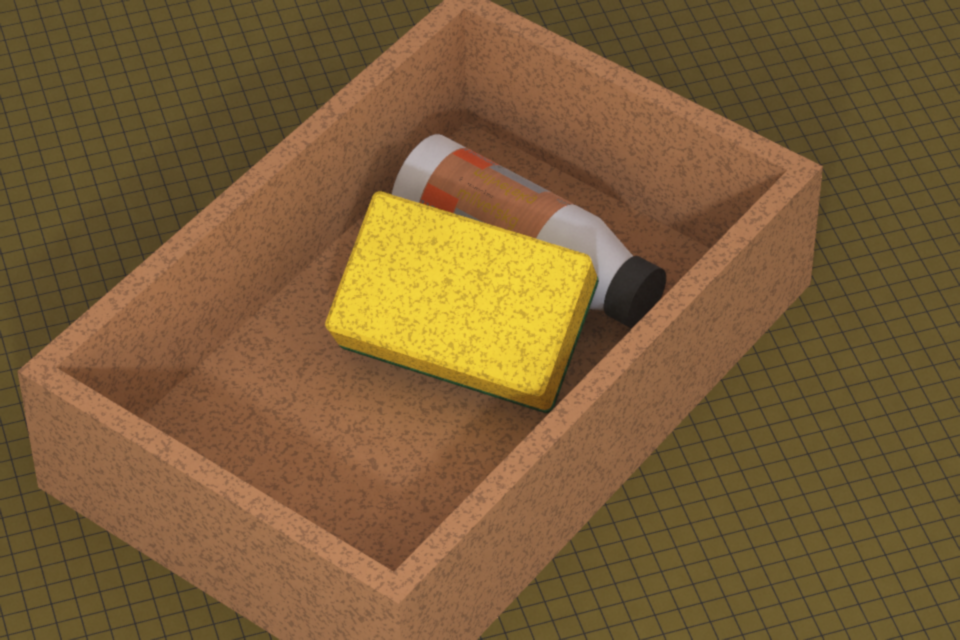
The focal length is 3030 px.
Question: How much distance separates the camera from the sponge located at [463, 301]? I need it in feet.
Answer: 4.3 ft

Question: how far between the spot at [217, 414] and the sponge located at [463, 301]
I need it in feet.
Answer: 0.4 ft

Question: please estimate depth for the spot at [31, 552]
I need it in feet.
Answer: 4.2 ft

